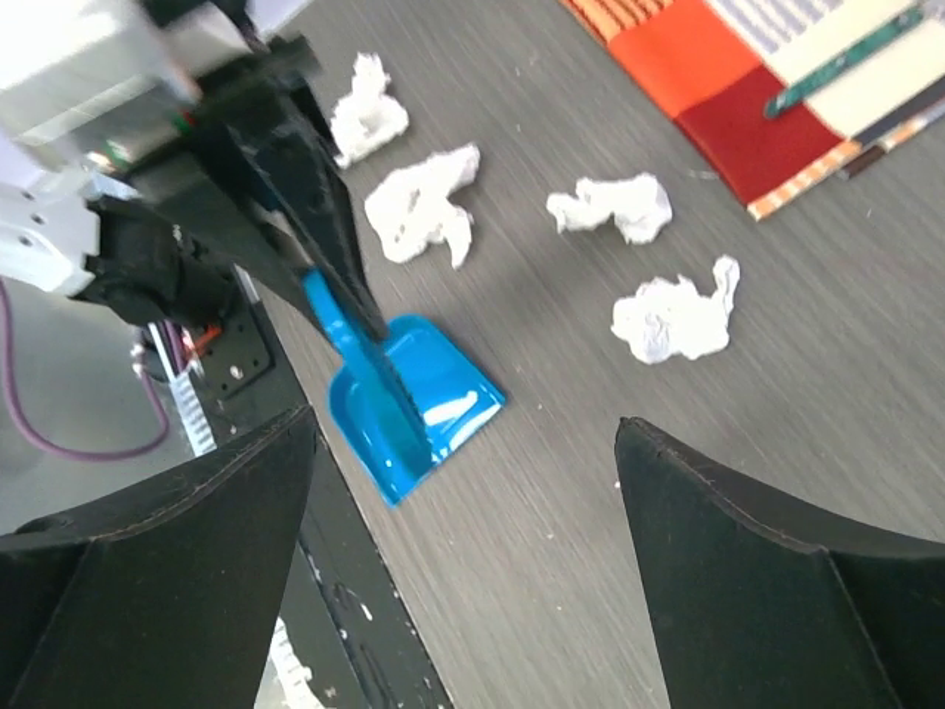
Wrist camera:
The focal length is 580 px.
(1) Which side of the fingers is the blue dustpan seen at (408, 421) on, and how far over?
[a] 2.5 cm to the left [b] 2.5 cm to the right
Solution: a
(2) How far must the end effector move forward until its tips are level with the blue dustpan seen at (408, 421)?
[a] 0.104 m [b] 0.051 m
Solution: b
